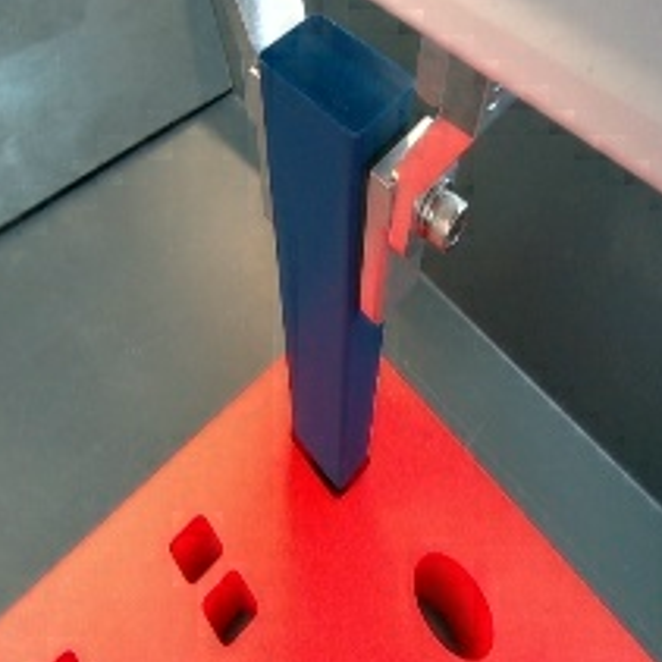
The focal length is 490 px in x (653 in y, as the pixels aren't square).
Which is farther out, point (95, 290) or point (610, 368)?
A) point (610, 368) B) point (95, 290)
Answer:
B
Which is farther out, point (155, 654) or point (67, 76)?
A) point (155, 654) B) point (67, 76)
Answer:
B
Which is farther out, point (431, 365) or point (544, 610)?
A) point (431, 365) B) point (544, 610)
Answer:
A
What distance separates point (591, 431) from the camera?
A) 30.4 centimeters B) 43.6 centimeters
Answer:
A
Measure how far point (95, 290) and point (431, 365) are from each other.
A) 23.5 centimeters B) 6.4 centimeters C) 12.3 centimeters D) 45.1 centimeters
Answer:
A
